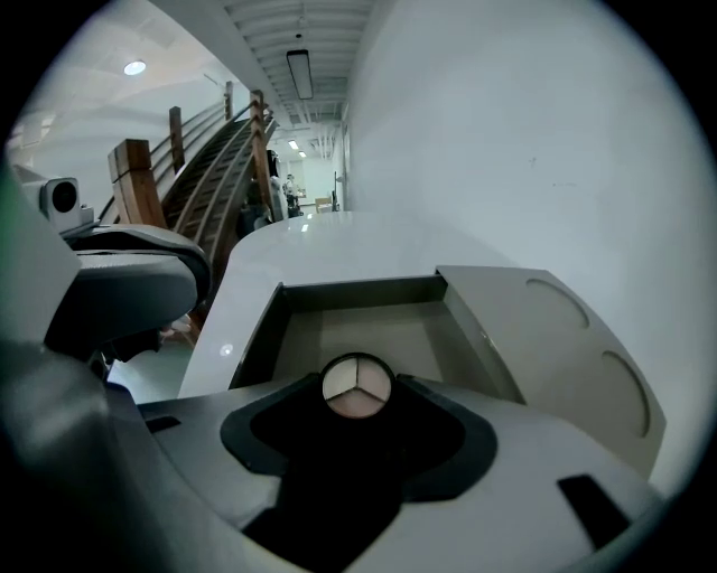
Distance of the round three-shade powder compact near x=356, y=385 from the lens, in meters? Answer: 0.094
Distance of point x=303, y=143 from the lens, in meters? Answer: 3.176
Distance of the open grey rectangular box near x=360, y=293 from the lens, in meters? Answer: 0.174
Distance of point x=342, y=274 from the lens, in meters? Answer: 0.258
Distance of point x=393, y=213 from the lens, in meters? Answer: 0.959
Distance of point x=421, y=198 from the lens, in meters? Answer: 0.637
